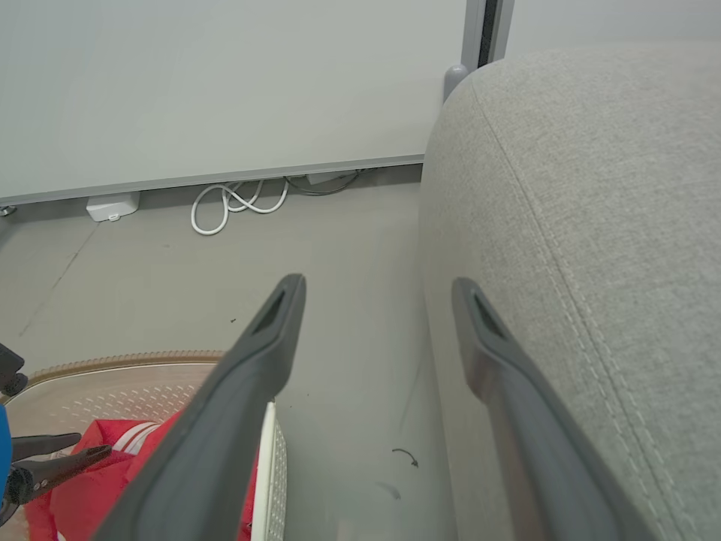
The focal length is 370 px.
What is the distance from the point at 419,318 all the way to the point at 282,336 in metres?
0.484

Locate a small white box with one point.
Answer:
[114,207]

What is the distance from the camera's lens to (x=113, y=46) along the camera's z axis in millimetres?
551

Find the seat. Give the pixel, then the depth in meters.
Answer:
(655,225), 0.159 meters

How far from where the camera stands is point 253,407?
0.074 m

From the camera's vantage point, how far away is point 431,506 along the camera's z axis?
0.390m

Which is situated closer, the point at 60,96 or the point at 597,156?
the point at 597,156

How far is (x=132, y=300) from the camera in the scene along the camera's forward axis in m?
0.631

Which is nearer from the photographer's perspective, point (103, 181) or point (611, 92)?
point (611, 92)

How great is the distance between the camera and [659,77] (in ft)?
0.790

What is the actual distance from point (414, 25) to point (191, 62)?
1.153 ft

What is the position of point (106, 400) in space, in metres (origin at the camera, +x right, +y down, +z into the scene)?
(-0.269, 0.138, 0.395)

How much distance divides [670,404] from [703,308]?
0.042m

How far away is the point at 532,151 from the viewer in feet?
0.739

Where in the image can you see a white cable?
(234, 207)

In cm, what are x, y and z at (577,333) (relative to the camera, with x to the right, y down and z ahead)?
(9.2, 2.7, 15.1)

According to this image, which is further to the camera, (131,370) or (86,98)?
(86,98)

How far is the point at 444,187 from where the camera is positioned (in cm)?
30.4

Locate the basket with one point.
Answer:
(121, 383)

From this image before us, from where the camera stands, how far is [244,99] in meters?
0.622

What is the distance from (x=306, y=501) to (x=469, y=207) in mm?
364
